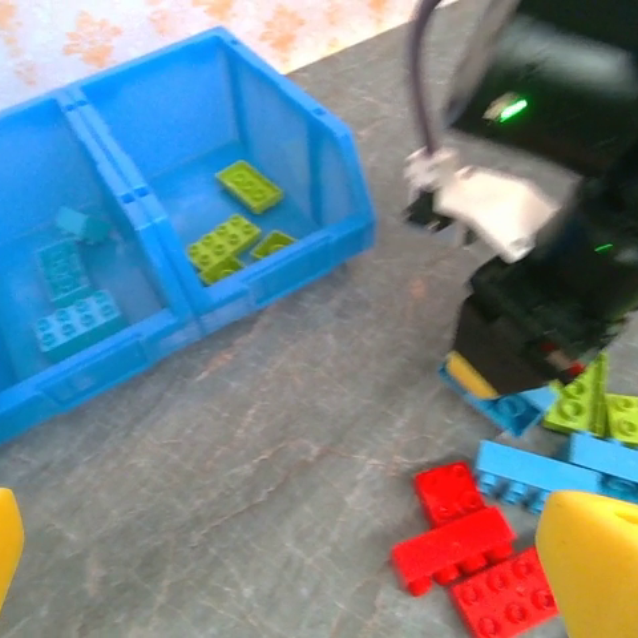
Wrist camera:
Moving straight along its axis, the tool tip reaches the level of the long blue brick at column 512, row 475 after 6.3 inches.
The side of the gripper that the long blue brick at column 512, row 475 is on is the right.
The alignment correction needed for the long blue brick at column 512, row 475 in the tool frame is 5.3 inches to the right and 5.4 inches down.
